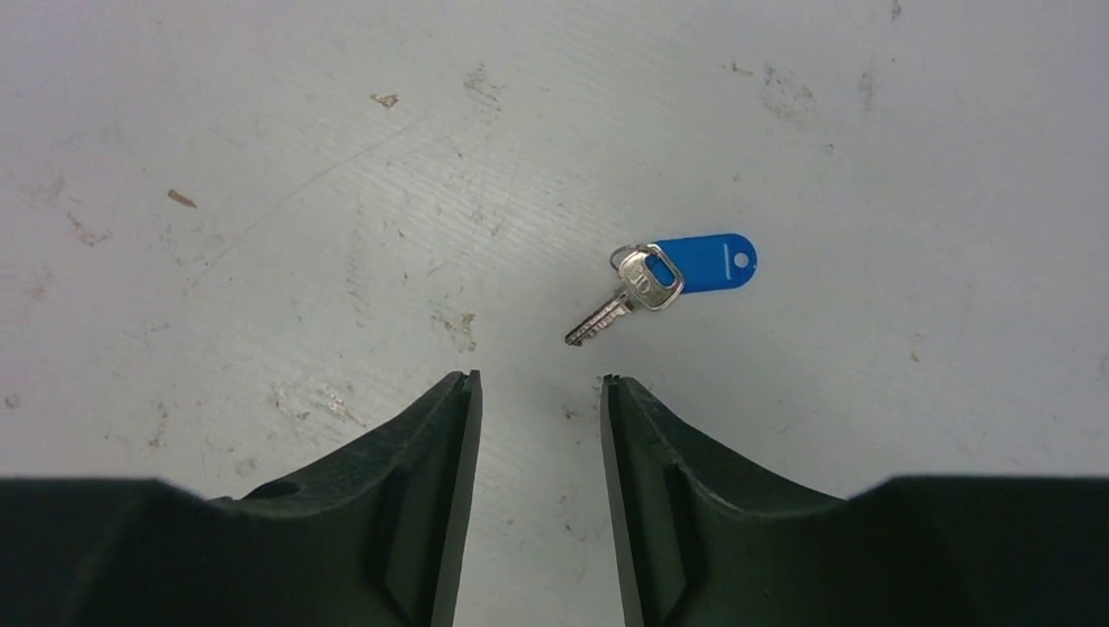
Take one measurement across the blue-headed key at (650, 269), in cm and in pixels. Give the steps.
True size ≈ 2.7 cm
Endpoints: (641, 244), (664, 307)
Size in pixels = √((664 − 641)² + (307 − 244)²) = 67 px
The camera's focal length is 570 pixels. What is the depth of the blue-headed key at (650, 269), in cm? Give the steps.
Depth = focal length × true size ÷ size in pixels = 570 × 2.7 ÷ 67 = 23.0 cm
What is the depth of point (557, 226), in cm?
22.8
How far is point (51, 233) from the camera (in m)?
0.228
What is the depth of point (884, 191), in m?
0.227
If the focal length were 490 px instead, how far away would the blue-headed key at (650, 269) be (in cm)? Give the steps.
Depth = focal length × true size ÷ size in pixels = 490 × 2.7 ÷ 67 = 19.7 cm
